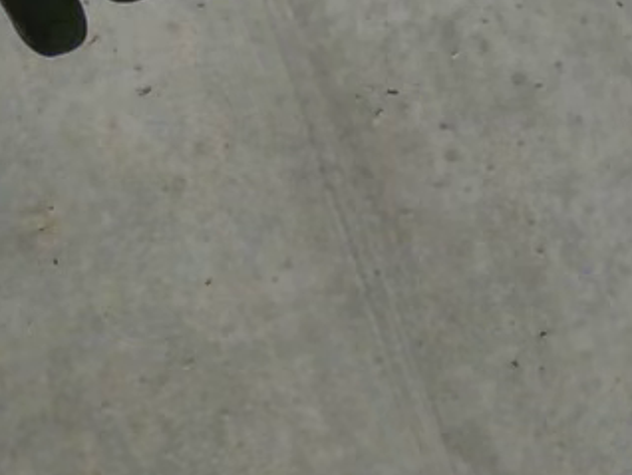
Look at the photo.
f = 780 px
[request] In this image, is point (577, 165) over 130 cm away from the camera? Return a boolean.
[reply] false
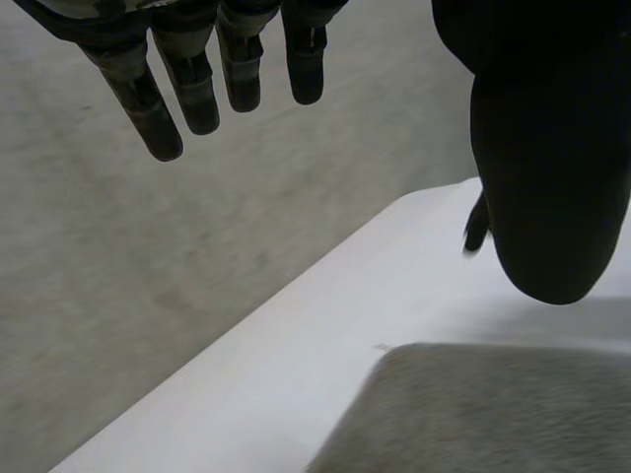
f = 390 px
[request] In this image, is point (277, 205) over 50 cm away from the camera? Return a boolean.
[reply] true
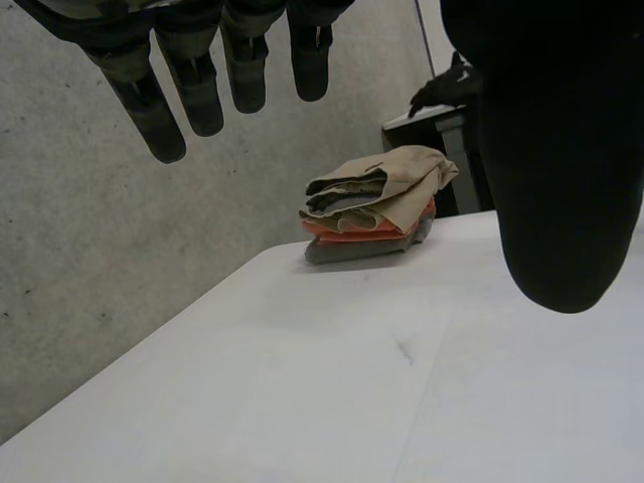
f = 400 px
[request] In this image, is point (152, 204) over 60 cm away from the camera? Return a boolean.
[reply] true
